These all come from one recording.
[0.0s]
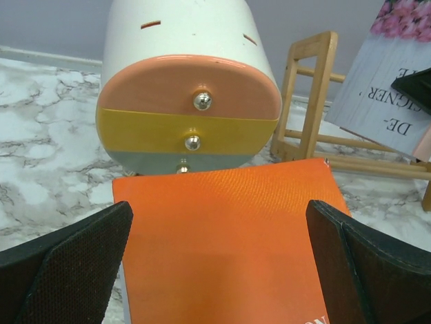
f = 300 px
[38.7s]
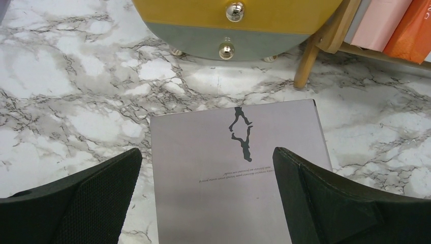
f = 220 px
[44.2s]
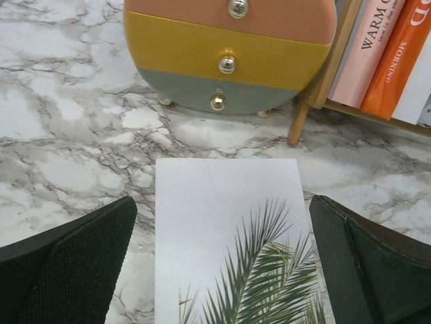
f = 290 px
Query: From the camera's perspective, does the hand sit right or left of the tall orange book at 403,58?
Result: left
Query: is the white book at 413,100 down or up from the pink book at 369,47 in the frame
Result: down
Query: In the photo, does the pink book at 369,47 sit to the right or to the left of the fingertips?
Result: right
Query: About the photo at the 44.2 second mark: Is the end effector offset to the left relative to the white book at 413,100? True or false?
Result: True.
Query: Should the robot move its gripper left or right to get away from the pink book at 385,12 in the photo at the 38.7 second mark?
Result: left
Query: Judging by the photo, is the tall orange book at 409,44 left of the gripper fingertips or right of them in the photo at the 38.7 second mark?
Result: right
